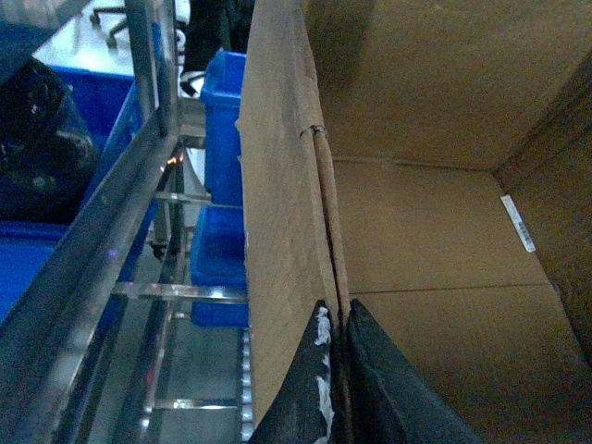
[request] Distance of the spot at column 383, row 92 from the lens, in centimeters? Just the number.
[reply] 31.2
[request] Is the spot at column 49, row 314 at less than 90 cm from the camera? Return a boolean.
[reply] True
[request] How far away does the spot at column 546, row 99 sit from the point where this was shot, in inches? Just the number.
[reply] 13.3
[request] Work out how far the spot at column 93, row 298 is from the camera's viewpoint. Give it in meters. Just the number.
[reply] 0.419
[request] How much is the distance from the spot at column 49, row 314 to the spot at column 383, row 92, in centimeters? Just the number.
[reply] 37.6
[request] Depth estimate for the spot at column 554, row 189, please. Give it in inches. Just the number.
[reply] 14.5
